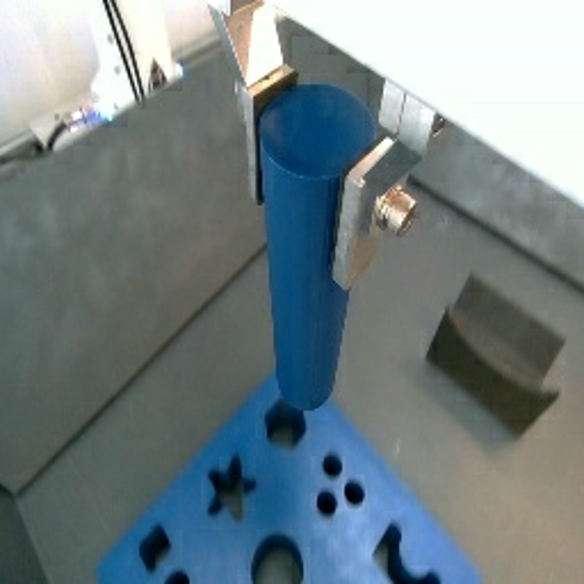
Question: Is pixel <94, 350> less than 20 centimetres out from the lens? Yes or no?
Answer: no

Question: Is pixel <160, 457> more distant from the camera than 80 centimetres? Yes or no?
Answer: no

Question: What distance is there between pixel <160, 457> and pixel <94, 350> in cm?
Answer: ~12.0 centimetres

Question: please estimate depth for pixel <523, 450>
Use cm.
Answer: ~39.3 centimetres

Question: Need to know how much deeper pixel <115, 78> is than pixel <26, 475>. Use cm.
Answer: ~17.2 centimetres

Question: I need to know which is nearer the camera, pixel <277, 124> or pixel <69, 80>.
Answer: pixel <277, 124>

